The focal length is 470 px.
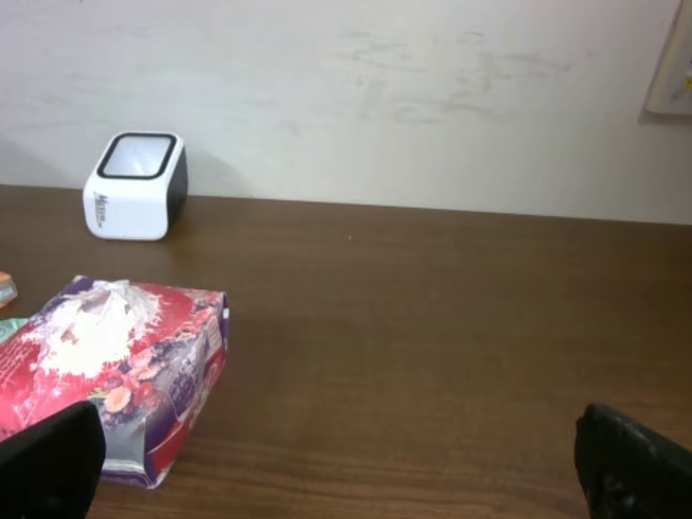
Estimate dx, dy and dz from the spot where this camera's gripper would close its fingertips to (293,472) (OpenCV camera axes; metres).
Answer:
(-0.028, 0.091, 0.181)

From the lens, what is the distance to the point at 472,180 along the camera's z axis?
604 millimetres

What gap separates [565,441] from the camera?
1.007 ft

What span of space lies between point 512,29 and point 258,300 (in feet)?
1.31

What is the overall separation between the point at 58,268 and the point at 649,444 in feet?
1.66

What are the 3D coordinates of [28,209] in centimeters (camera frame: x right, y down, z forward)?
(-39.8, -6.2, 57.1)

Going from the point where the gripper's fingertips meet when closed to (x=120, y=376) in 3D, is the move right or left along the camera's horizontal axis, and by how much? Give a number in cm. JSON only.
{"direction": "left", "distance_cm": 12.2}

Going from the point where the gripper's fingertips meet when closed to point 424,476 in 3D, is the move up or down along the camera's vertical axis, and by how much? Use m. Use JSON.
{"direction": "down", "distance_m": 0.094}

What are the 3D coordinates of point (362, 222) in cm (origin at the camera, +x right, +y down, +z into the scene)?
(2.0, -4.5, 57.9)

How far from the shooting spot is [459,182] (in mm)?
606

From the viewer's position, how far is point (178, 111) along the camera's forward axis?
0.58m

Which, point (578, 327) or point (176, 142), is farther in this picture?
point (176, 142)

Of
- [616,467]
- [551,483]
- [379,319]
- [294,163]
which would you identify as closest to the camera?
[616,467]

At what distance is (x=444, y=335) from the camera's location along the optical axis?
39.6 centimetres

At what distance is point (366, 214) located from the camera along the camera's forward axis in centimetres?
60.5

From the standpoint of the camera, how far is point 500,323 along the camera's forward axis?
1.361 ft

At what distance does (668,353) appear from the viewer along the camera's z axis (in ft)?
1.29

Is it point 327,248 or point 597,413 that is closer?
point 597,413

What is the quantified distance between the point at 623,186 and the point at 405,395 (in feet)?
1.47

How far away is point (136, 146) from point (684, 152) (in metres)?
0.65

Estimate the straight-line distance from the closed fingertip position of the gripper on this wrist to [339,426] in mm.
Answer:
225

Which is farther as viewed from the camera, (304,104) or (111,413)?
(304,104)

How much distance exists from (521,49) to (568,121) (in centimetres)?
10.6

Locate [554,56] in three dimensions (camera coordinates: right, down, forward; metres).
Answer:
(0.233, -0.226, 0.525)

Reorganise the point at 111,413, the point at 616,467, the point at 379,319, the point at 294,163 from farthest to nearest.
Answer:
the point at 294,163 → the point at 379,319 → the point at 111,413 → the point at 616,467

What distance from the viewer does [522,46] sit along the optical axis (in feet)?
1.71

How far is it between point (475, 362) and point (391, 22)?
1.238 ft
